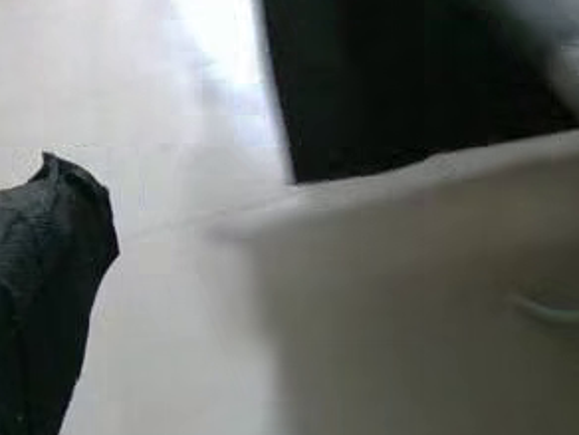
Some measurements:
The distance from the camera to the surface at [298, 90] is 1024 millimeters.
Looking at the surface at [292, 171] and the surface at [40, 398], the camera sits closer to the surface at [40, 398].
The distance between the lens and the surface at [318, 88] is 1026 millimeters.
Along the camera's viewing axis, the surface at [324, 46] is 988 millimeters out.
